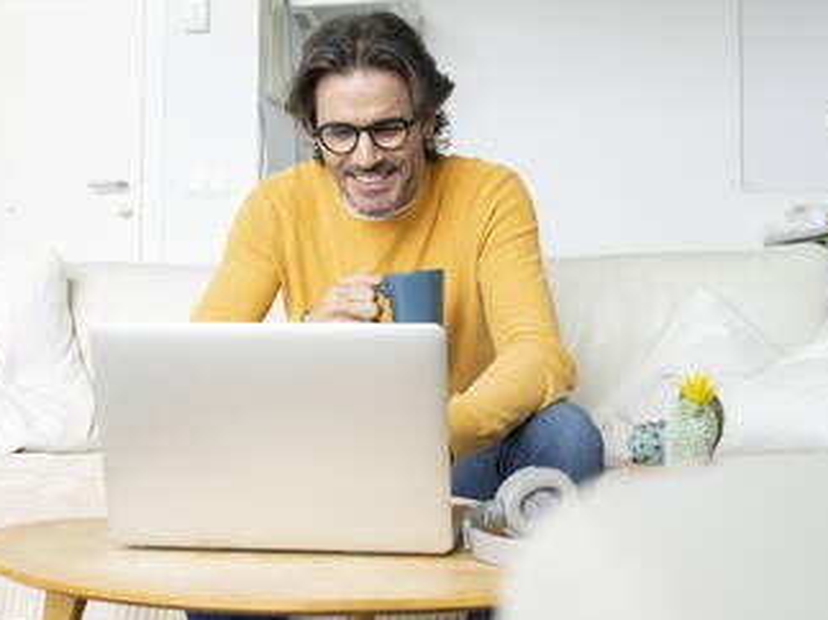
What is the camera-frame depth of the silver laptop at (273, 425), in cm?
90.6
